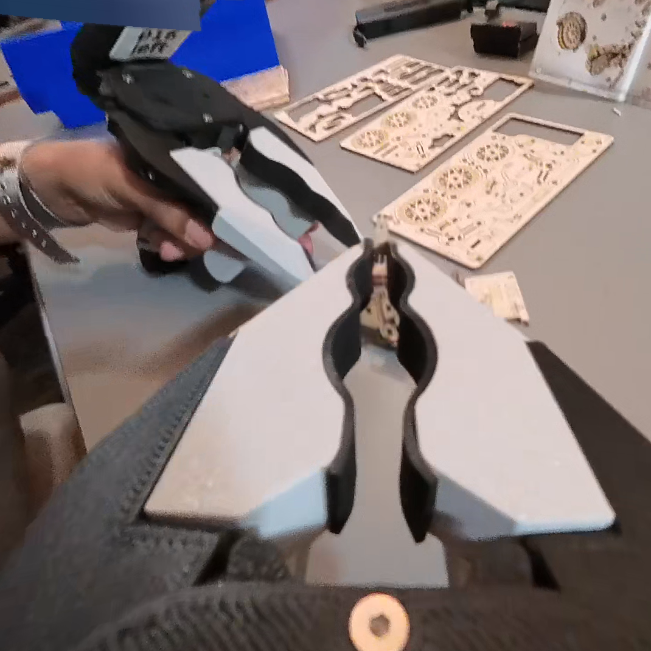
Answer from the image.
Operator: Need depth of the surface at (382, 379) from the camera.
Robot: 249 millimeters
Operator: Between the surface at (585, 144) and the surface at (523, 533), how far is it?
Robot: 348 millimeters
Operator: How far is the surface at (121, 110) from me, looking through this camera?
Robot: 254 millimeters
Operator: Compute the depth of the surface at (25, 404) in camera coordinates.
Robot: 1432 millimeters
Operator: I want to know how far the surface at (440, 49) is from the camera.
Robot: 512 millimeters
